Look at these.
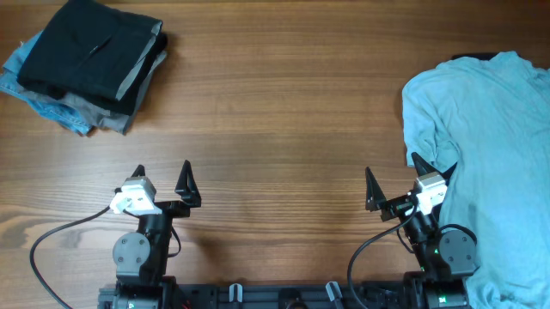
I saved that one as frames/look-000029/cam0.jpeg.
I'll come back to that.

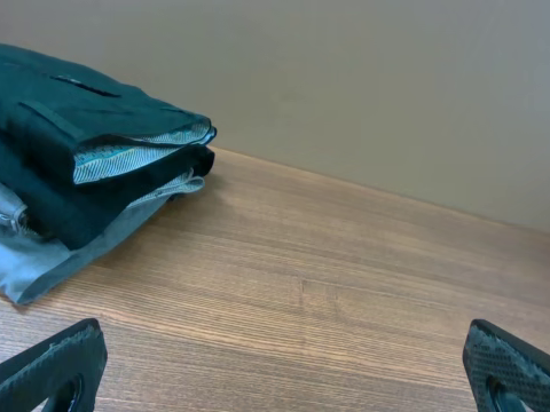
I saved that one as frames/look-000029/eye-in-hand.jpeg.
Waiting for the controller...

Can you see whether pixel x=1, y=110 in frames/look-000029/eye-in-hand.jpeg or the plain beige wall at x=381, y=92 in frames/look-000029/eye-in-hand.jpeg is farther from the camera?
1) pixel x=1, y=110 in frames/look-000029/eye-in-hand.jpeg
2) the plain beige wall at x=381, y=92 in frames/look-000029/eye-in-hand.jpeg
2)
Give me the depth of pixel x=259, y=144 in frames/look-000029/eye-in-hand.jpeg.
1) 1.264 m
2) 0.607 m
2)
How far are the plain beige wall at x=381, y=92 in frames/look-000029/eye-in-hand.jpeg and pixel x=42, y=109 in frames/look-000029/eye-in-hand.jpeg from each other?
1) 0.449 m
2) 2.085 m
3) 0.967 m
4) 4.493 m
1)
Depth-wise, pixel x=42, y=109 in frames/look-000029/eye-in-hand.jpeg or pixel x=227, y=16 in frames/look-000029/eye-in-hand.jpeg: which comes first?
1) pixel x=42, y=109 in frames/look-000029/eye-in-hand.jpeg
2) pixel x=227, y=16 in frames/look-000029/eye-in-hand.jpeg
1)
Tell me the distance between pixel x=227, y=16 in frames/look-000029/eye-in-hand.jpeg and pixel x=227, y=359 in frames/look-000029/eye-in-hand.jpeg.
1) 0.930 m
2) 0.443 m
2)
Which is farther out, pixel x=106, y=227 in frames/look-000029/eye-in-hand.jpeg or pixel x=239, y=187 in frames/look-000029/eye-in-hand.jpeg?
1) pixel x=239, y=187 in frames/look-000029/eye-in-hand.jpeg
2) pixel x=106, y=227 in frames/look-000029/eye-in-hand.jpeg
1)
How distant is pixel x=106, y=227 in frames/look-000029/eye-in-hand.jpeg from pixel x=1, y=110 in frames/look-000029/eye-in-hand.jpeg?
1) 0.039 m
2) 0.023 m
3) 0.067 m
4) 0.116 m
4)
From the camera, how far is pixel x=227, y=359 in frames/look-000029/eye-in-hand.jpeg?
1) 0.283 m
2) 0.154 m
1)
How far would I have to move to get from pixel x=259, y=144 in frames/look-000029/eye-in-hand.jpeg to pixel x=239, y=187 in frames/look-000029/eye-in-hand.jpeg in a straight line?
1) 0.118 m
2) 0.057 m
1)
